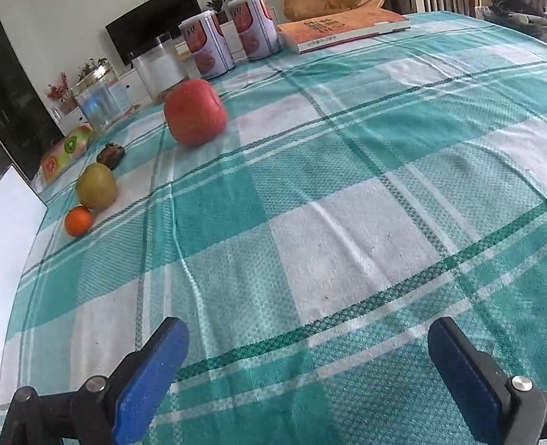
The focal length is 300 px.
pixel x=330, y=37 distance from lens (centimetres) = 40.0
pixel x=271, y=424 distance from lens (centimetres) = 10.7
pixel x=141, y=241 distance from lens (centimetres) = 22.5
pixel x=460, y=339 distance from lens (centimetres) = 7.9
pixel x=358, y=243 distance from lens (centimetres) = 15.6
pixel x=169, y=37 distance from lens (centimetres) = 43.9
